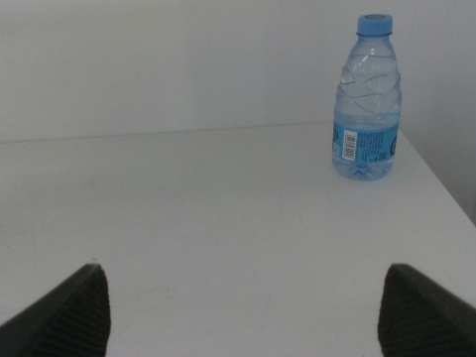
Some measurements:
Q1. tool tip to the bottle, distance please
(Unit: meters) Answer in a sentence.
A1. The gap is 0.362 metres.

